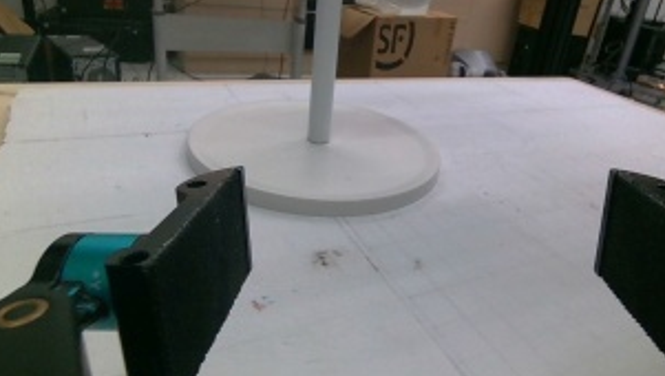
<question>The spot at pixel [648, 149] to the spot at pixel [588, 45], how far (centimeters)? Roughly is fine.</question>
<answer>Looks like 336 centimeters.</answer>
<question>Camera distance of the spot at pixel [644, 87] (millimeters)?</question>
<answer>The spot at pixel [644, 87] sits about 3414 millimeters away.</answer>
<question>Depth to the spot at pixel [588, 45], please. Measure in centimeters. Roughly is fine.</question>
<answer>That's 333 centimeters.</answer>
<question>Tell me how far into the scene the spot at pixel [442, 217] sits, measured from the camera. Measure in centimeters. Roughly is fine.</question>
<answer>Depth: 34 centimeters.</answer>
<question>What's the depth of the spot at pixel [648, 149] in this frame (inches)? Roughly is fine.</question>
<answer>That's 20 inches.</answer>
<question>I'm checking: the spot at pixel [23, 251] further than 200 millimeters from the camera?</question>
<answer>yes</answer>
